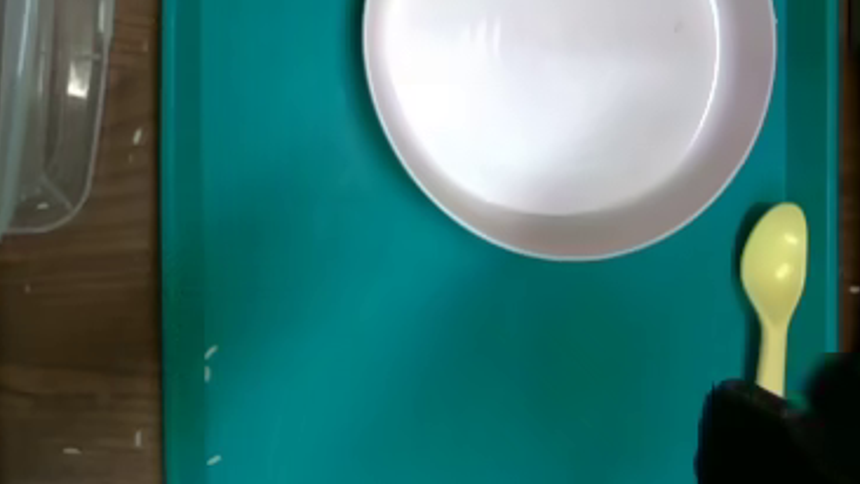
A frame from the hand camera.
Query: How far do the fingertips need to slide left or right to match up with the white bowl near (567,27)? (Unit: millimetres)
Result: Something like 102 millimetres right.
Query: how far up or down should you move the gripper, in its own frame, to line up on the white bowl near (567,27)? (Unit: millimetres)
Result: It's 32 millimetres down in the gripper's frame.
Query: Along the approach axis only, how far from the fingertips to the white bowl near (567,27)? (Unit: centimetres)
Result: Estimated 25.6 centimetres.
